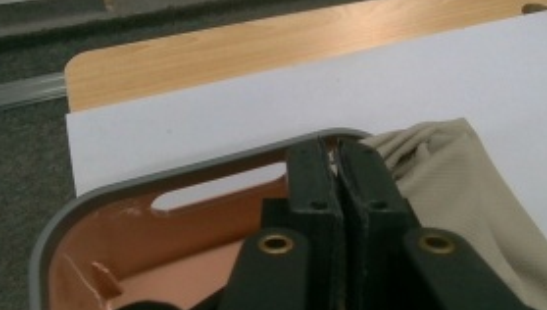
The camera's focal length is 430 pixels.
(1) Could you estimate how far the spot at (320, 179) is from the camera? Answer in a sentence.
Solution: In this image, the depth of the spot at (320, 179) is roughly 3.7 inches.
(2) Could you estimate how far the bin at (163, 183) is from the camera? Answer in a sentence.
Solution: In this image, the depth of the bin at (163, 183) is roughly 8.8 inches.
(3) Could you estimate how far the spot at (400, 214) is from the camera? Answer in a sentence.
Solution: In this image, the depth of the spot at (400, 214) is roughly 3.1 inches.
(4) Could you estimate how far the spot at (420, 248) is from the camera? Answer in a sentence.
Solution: In this image, the depth of the spot at (420, 248) is roughly 2.8 inches.
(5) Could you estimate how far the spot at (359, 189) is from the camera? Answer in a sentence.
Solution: In this image, the depth of the spot at (359, 189) is roughly 3.4 inches.
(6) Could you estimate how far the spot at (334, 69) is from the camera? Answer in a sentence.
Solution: In this image, the depth of the spot at (334, 69) is roughly 15.9 inches.
